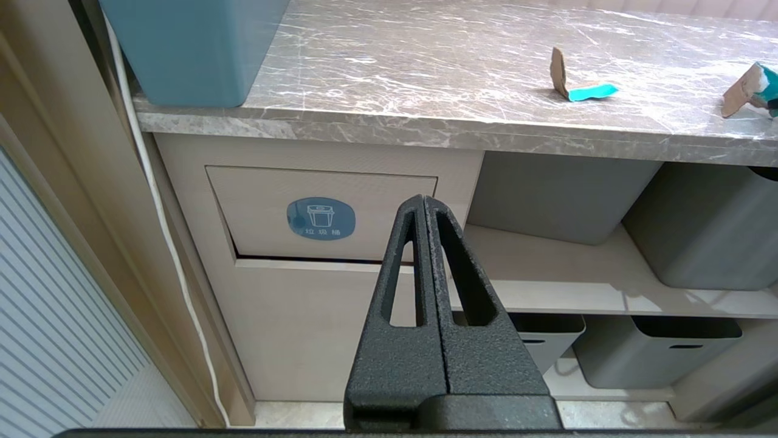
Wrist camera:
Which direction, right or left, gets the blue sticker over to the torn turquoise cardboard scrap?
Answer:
Right.
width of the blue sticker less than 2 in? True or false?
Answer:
False.
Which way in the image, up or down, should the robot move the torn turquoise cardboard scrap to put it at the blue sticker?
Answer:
Down.
